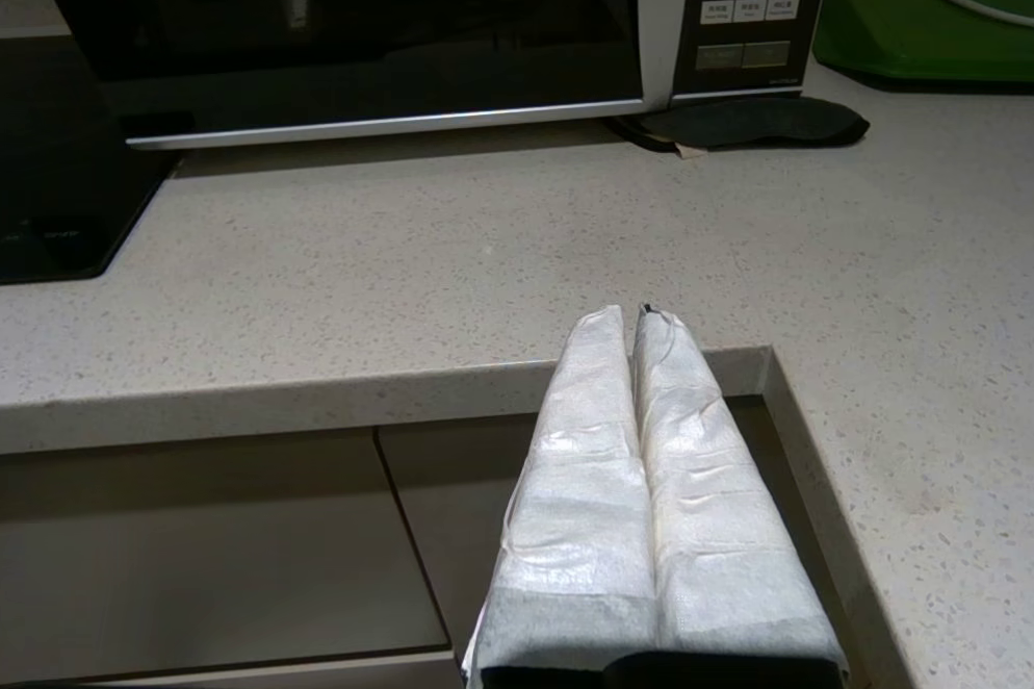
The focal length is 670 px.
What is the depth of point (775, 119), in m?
0.469
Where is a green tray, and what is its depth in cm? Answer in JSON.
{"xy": [893, 33], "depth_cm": 56.3}
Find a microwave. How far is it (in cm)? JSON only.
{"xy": [231, 67], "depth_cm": 41.7}
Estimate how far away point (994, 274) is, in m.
0.373
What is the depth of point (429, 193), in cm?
43.9
